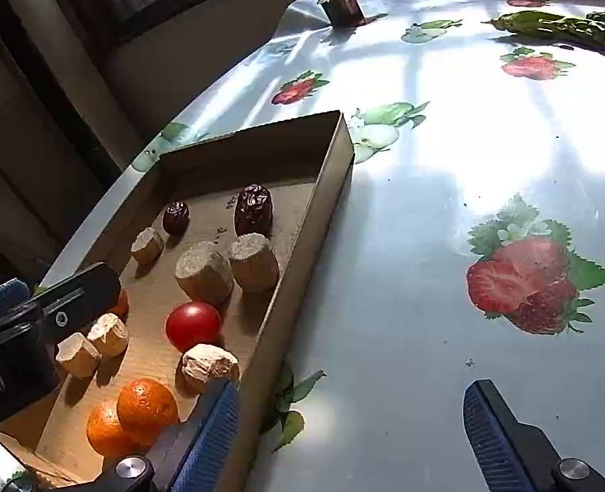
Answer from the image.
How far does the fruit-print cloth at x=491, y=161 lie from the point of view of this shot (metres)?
It's 0.250 m away.
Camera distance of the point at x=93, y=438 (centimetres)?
Around 18.8 cm.
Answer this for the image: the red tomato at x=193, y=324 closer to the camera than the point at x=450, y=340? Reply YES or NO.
NO
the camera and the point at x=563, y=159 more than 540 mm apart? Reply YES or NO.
NO
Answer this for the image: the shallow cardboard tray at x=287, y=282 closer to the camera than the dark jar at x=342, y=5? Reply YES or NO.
YES
